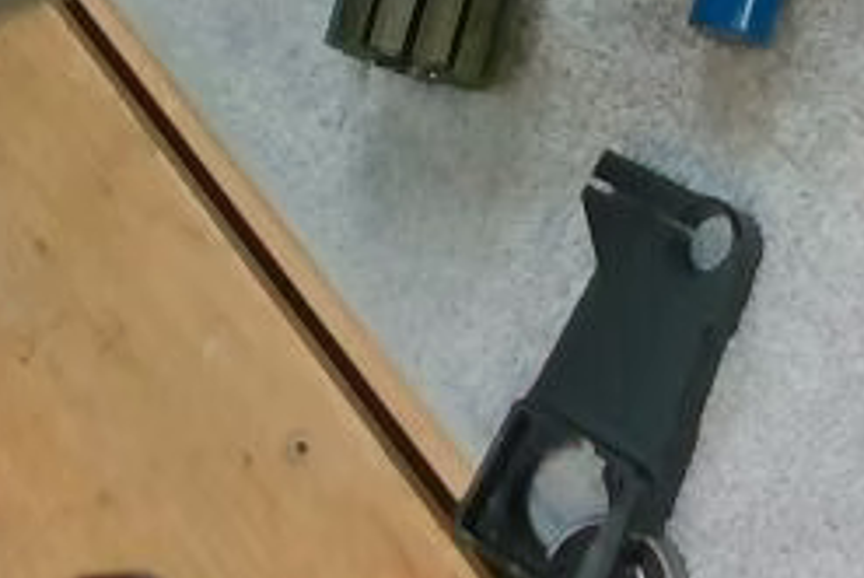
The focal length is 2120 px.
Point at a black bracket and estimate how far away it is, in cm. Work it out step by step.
Pixel: (620, 390)
Edge pixels: (546, 367), (696, 426)
Apparent span = √((696 − 546)² + (426 − 367)²) = 161 px
Physical span ≈ 3.5 cm
Distance = focal length × physical span / apparent span = 2120 × 3.5 / 161 = 46.1 cm
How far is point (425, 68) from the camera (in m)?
0.482
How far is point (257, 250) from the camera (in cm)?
52.1
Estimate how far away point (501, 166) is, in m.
0.494
